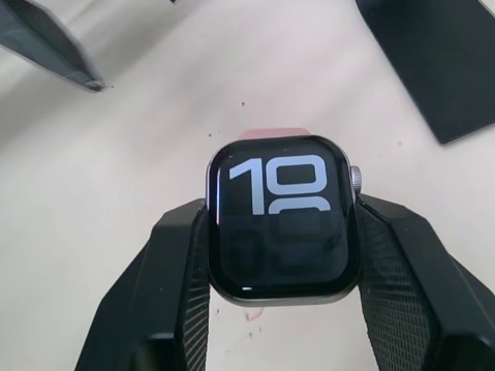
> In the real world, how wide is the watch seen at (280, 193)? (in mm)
32
